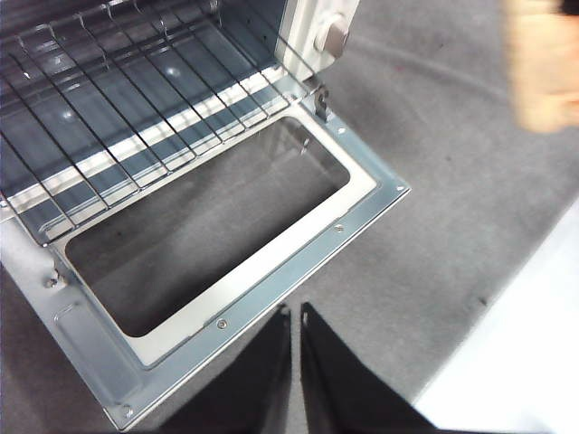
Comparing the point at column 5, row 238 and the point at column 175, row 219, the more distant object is the point at column 175, row 219.
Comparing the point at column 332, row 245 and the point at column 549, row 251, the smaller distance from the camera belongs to the point at column 332, row 245.
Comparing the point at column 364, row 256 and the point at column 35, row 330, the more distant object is the point at column 364, row 256.
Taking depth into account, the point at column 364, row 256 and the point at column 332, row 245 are 6.6 centimeters apart.
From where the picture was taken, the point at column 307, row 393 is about 9.7 centimeters away.
